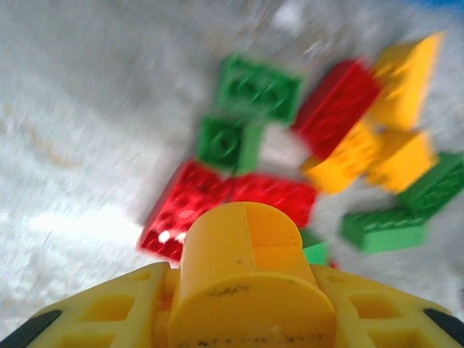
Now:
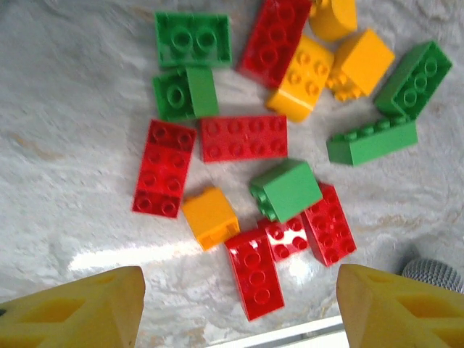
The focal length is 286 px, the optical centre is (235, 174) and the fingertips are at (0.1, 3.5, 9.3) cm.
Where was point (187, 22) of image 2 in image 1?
[260, 73]
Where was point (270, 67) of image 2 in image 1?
[323, 139]
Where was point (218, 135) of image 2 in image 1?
[251, 194]
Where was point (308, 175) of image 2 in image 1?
[320, 251]
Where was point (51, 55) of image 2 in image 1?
[101, 54]
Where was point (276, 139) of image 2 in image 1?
[302, 210]
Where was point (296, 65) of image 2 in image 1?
[346, 145]
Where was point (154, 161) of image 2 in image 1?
[179, 204]
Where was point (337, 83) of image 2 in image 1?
[375, 172]
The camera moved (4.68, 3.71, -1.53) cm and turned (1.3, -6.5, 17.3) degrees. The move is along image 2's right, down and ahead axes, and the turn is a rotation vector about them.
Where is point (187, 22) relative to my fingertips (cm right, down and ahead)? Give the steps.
In image 1: (260, 73)
Lens distortion: small
Without the rotation = (260, 73) rotated by (-1.3, 6.5, -17.3) degrees = (262, 71)
Shift in x = 262 − 187 = 75 px
Pixels from centre = 262 − 235 = 27 px
Depth = (focal length × move right − pixels from centre × move ahead) / shift = (286 × 4.68 − 27 × (-1.53)) / 75 = (1338.48 − (-41.31)) / 75 = 1379.79 / 75 = 18.4 cm
Right of the camera = (x − centre x) × depth / focal length = (187 − 235) × 18.4 / 286 = -3.1 cm
Down from the camera = (y − centre y) × depth / focal length = (22 − 174) × 18.4 / 286 = -9.8 cm
From the fingertips = (right, down, depth) − fingertips = (-3.1, -9.8, 18.4) − (0.1, 3.5, 9.3) = (-3.2, -13.3, 9.1) cm
Between the fingers? no
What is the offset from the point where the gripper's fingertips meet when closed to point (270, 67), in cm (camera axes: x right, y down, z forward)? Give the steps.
In image 1: (323, 139)
Lens distortion: small
Without the rotation = (323, 139) rotated by (-1.3, 6.5, -17.3) degrees = (345, 114)
Shift in x = 345 − 270 = 75 px
Pixels from centre = 345 − 235 = 110 px
Depth = (focal length × move right − pixels from centre × move ahead) / shift = (286 × 4.68 − 110 × (-1.53)) / 75 = (1338.48 − (-168.3)) / 75 = 1506.78 / 75 = 20.1 cm
Right of the camera = (x − centre x) × depth / focal length = (270 − 235) × 20.1 / 286 = 2.5 cm
Down from the camera = (y − centre y) × depth / focal length = (67 − 174) × 20.1 / 286 = -7.5 cm
From the fingertips = (right, down, depth) − fingertips = (2.5, -7.5, 20.1) − (0.1, 3.5, 9.3) = (2.4, -11.0, 10.8) cm
Between the fingers? no
